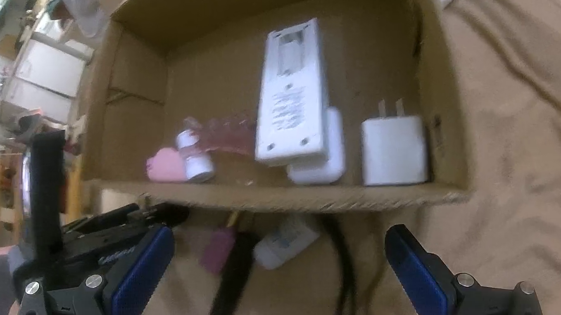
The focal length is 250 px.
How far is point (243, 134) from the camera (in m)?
0.21
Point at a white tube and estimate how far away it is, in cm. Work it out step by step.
Pixel: (284, 246)
Edge pixels: (275, 227), (297, 255)
Size in the image = √((297 − 275)² + (255 − 227)²) = 36 px
Actual size ≈ 2.5 cm
Distance = focal length × actual size ÷ size in the image = 250 × 2.5 ÷ 36 = 17.4 cm
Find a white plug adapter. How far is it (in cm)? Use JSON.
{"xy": [393, 151], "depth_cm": 14.6}
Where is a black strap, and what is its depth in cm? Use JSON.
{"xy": [345, 281], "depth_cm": 15.7}
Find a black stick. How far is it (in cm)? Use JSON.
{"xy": [234, 281], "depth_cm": 18.9}
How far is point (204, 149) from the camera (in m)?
0.22
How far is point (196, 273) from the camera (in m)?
0.21
